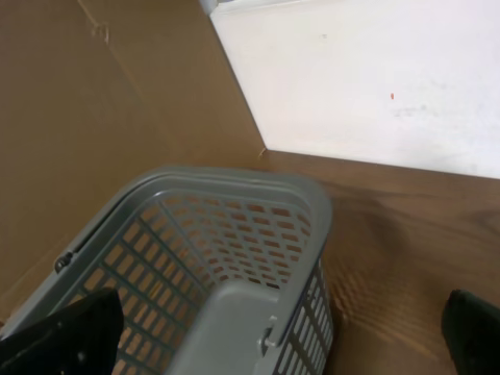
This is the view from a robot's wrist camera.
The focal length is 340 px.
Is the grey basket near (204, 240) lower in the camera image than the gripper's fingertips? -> no
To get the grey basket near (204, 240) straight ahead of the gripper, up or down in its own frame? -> down
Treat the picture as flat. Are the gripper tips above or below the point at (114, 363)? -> above
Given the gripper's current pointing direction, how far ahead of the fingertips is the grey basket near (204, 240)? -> 36.1 centimeters
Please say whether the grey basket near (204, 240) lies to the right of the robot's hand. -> no
